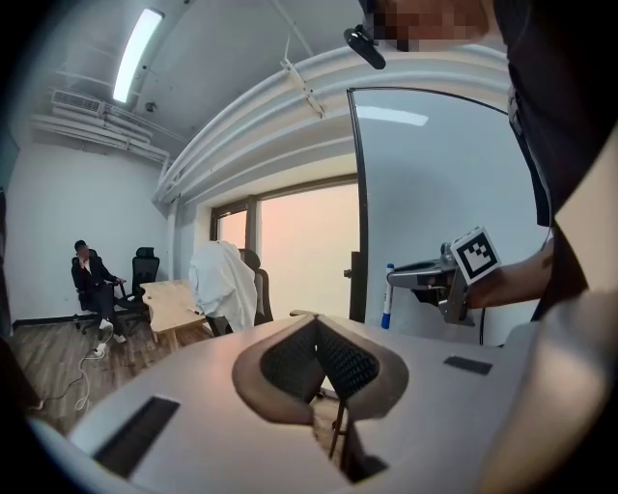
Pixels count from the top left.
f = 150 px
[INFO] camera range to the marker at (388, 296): 27.7 cm
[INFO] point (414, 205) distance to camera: 31.1 cm
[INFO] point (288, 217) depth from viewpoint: 142.2 cm
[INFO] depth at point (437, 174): 29.0 cm
